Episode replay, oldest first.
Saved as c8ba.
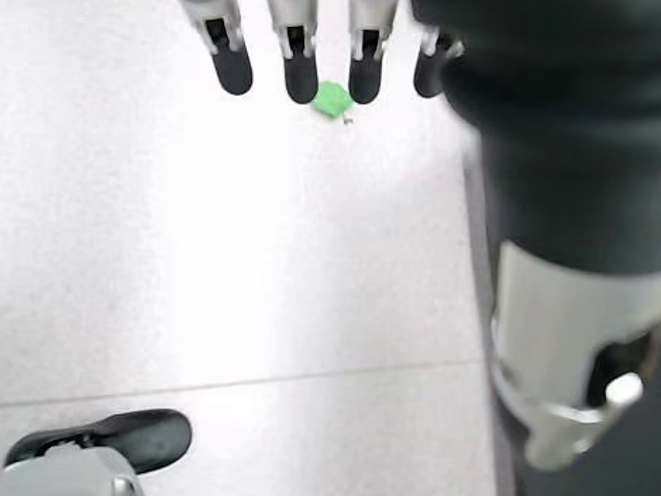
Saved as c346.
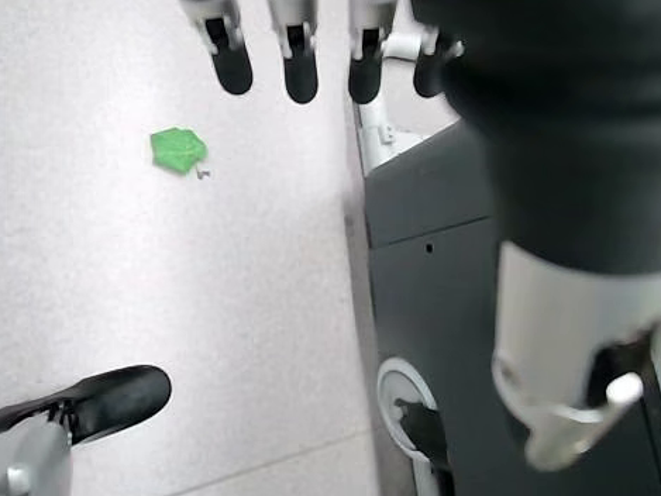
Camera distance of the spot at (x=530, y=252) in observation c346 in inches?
Roughly 2.9 in.
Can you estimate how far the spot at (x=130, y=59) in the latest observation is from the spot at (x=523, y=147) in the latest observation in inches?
Best guess: 26.0 in.
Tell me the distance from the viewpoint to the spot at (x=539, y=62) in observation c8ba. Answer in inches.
Depth: 2.3 in.
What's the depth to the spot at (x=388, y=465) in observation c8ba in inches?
Close to 23.8 in.
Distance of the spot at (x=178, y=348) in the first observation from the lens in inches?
Estimated at 22.4 in.
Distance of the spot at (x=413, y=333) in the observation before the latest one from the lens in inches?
It's about 26.1 in away.
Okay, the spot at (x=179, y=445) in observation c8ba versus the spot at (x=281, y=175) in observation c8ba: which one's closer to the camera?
The closer one is the spot at (x=179, y=445) in observation c8ba.
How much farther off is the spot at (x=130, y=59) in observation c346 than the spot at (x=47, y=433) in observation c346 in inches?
by 9.0 in
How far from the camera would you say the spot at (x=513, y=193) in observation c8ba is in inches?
Somewhere near 2.8 in.
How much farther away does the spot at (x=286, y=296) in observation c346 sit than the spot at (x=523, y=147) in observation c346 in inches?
The spot at (x=286, y=296) in observation c346 is 21.6 in farther back.
